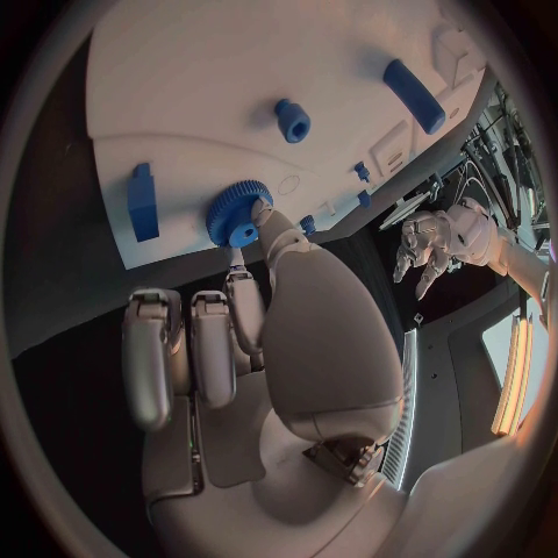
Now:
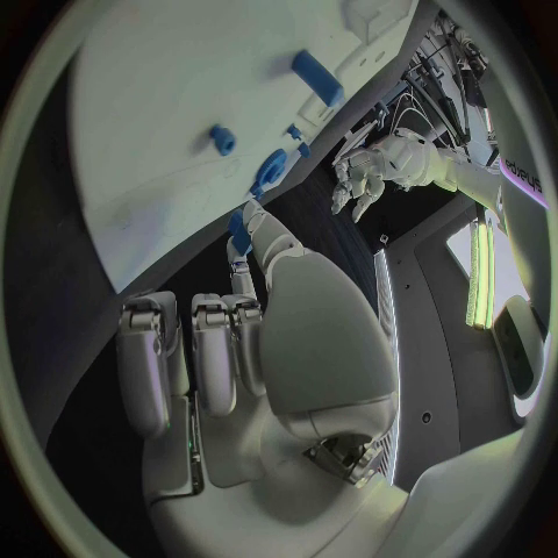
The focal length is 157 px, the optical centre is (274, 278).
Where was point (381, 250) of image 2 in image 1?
[414, 330]
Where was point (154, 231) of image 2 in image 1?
[178, 217]
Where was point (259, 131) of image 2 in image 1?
[329, 149]
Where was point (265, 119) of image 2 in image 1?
[339, 134]
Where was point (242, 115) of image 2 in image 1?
[317, 110]
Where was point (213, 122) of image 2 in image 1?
[280, 95]
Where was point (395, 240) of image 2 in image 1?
[430, 322]
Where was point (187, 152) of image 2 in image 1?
[240, 121]
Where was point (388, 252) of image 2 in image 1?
[421, 334]
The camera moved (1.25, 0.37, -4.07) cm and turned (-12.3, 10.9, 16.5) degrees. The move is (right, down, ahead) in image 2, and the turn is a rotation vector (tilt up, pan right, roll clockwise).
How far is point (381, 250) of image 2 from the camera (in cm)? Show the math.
In image 1: (414, 330)
Lens distortion: too large to triangulate
Estimated depth ~ 284.6 cm
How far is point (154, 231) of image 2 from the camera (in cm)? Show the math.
In image 1: (178, 217)
Lens distortion: too large to triangulate
Estimated depth ~ 11.9 cm
